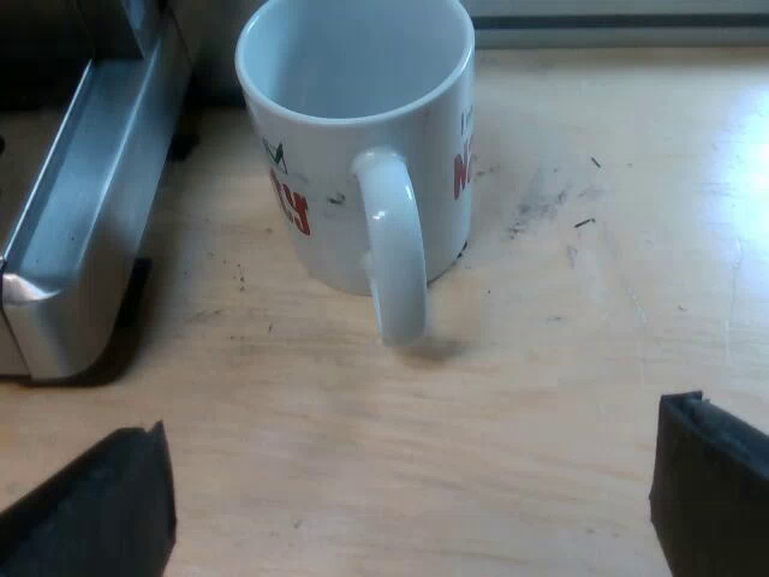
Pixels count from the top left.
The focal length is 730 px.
[request] Can I get the width of the mug handle? Measure in cm. Format: JSON
[reply] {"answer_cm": 1.7}
[request] What is the longest dimension of the mug handle? Measure in cm. Format: JSON
[reply] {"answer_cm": 6.8}
